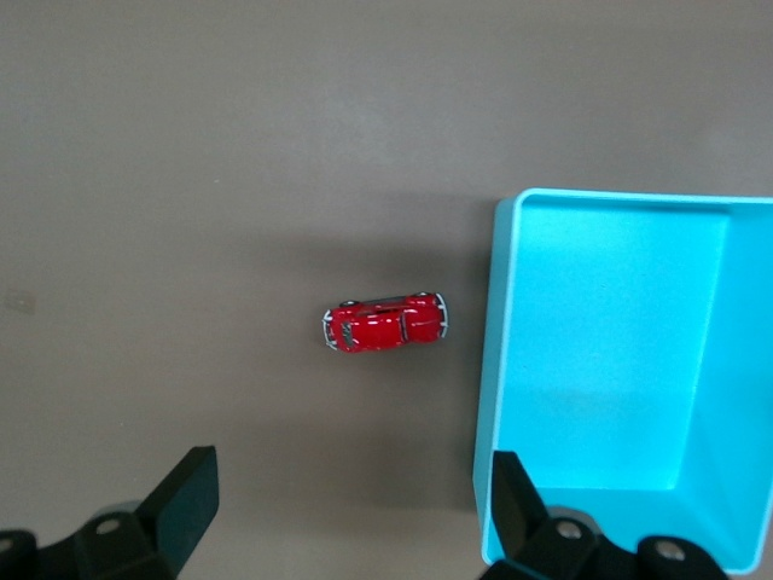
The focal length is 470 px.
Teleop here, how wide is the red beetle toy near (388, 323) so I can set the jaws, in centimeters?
5
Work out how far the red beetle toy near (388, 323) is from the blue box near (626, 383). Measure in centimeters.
25
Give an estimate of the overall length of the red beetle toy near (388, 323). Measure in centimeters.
12
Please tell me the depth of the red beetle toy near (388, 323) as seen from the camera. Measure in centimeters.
42
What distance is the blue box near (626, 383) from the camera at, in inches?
18
